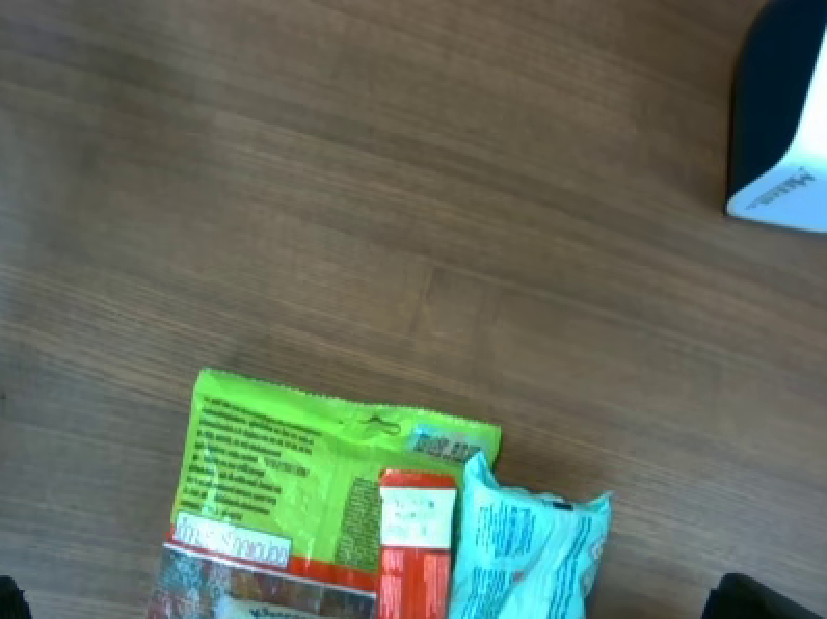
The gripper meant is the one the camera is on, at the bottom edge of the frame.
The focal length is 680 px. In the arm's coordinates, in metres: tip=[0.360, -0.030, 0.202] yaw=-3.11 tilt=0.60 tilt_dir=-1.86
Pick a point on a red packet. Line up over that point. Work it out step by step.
Red packet: at (418, 495)
Going straight down, the gripper lands at: (269, 505)
Offset right in the image ≈ 0.063 m
Offset up in the image ≈ 0.004 m
Image right, in the arm's axes = (cos(yaw), sin(yaw)) = (cos(-3.11), sin(-3.11)) = (-1.000, -0.032)
Image up, in the arm's axes = (-sin(yaw), cos(yaw)) = (0.032, -1.000)
Move = offset right · image right + offset up · image up = 0.063 · (-1.000, -0.032) + 0.004 · (0.032, -1.000) = (-0.063, -0.006) m
New position = tip + move = (0.360, -0.030) + (-0.063, -0.006) = (0.297, -0.036) m
Distance to move = √((-0.063)² + (-0.006)²) = 0.063 m
Already lined up (within 0.02 m)? 0.063 ≥ 0.02, so no
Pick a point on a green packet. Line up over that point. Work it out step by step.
Green packet: at (289, 447)
Going straight down, the gripper lands at: (269, 505)
Offset right in the image ≈ 0.008 m
Offset up in the image ≈ 0.024 m
Image right, in the arm's axes = (cos(yaw), sin(yaw)) = (cos(-3.11), sin(-3.11)) = (-1.000, -0.032)
Image up, in the arm's axes = (-sin(yaw), cos(yaw)) = (0.032, -1.000)
Move = offset right · image right + offset up · image up = 0.008 · (-1.000, -0.032) + 0.024 · (0.032, -1.000) = (-0.007, -0.024) m
New position = tip + move = (0.360, -0.030) + (-0.007, -0.024) = (0.353, -0.054) m
Distance to move = √((-0.007)² + (-0.024)²) = 0.025 m
Already lined up (within 0.02 m)? 0.025 ≥ 0.02, so no
